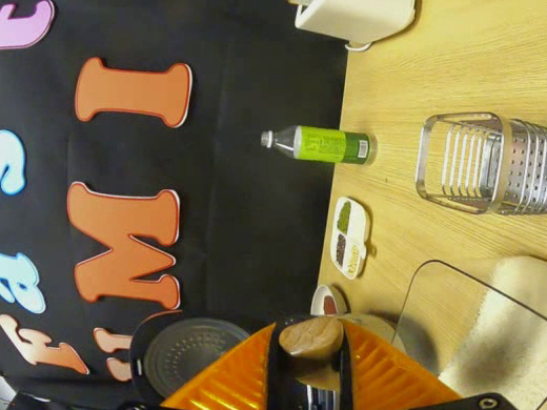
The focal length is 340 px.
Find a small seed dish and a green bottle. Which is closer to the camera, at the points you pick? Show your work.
Small seed dish: pixel (350, 238), depth: about 64.3 cm
Green bottle: pixel (322, 144), depth: about 56.1 cm
Compare the depths: 56.1 < 64.3
Answer: green bottle
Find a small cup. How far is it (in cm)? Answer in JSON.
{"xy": [327, 301], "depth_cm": 70.5}
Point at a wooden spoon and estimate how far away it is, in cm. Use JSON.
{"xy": [310, 340], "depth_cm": 11.6}
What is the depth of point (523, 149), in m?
0.201
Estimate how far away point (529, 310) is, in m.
0.213
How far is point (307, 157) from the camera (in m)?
0.569
